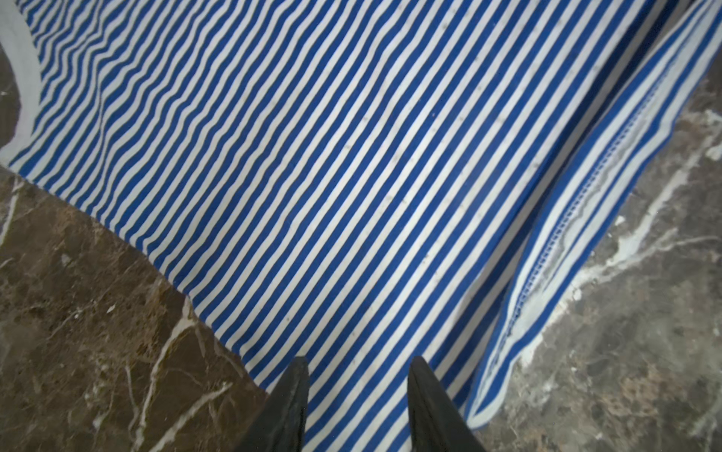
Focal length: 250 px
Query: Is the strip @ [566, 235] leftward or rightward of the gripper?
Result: right
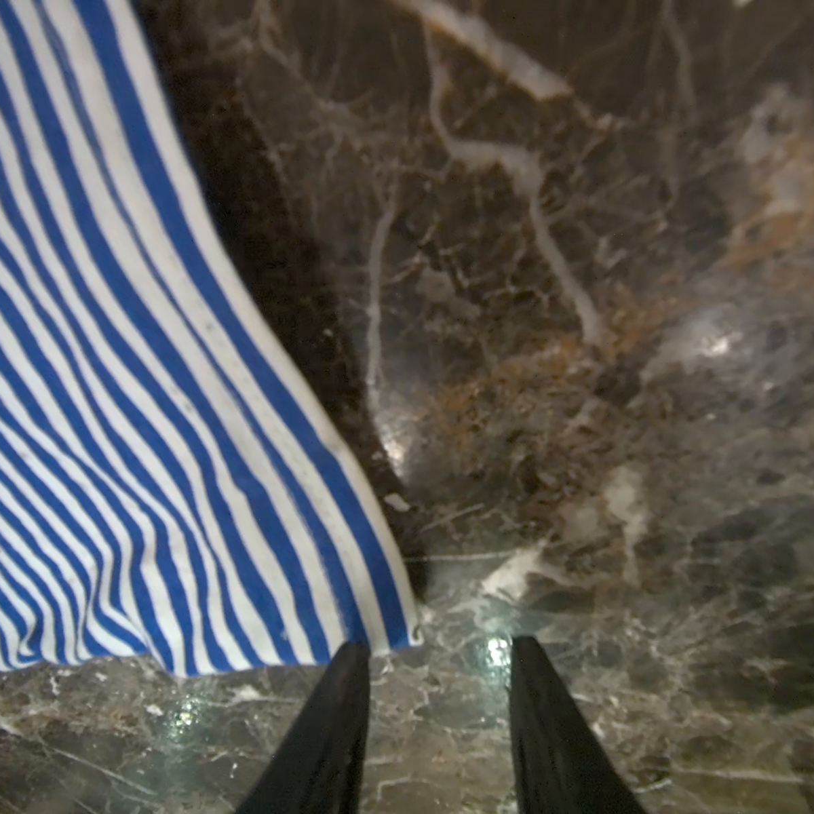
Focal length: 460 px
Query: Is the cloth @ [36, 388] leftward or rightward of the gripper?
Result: left
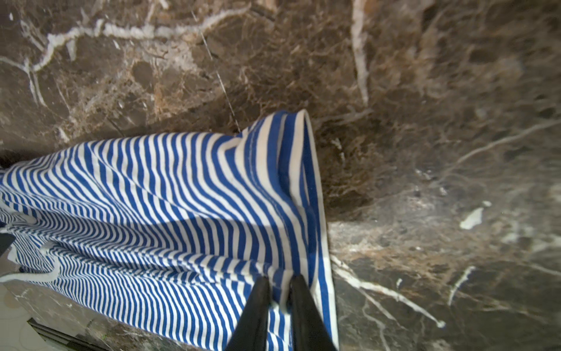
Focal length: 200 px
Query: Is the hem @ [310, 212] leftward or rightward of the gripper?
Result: right
